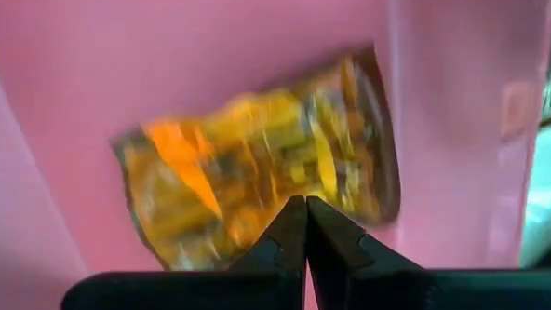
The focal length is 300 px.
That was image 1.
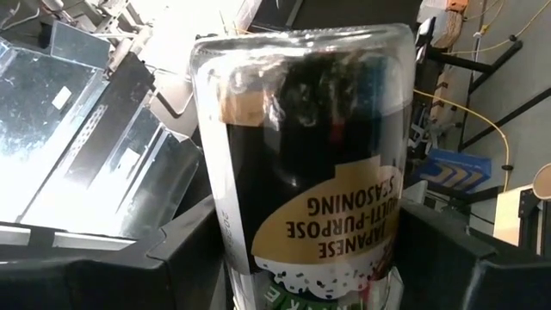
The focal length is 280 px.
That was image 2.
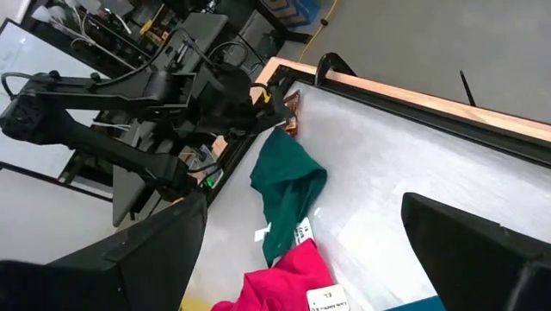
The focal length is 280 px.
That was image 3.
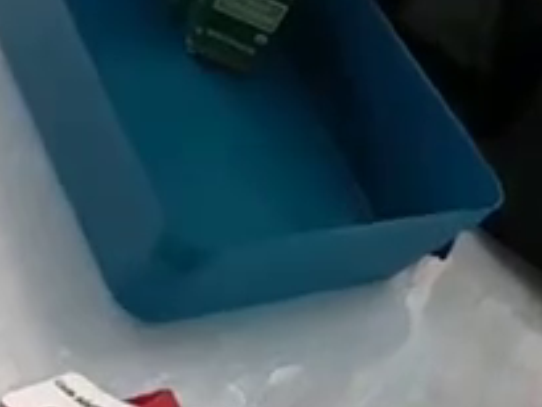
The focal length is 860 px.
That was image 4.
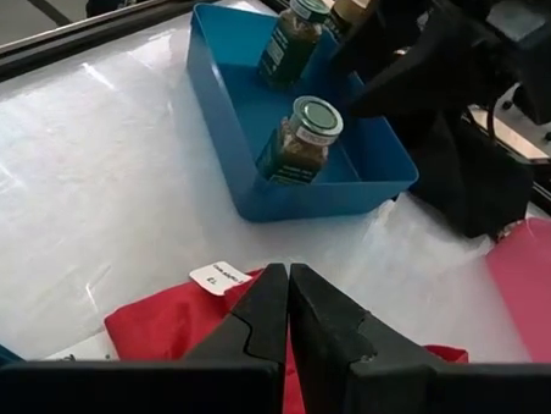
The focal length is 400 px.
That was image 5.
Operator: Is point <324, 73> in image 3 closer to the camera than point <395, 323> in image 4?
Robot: no
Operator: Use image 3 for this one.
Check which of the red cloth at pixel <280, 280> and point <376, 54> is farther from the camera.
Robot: point <376, 54>
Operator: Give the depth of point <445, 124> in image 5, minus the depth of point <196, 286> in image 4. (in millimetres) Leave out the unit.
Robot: 177
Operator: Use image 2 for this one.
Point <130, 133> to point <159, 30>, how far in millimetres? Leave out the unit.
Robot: 1038
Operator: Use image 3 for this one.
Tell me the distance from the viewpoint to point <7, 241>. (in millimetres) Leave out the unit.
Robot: 2748
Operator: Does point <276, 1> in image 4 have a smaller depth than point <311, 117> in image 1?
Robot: no
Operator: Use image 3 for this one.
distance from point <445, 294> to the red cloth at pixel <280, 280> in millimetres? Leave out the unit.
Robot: 364
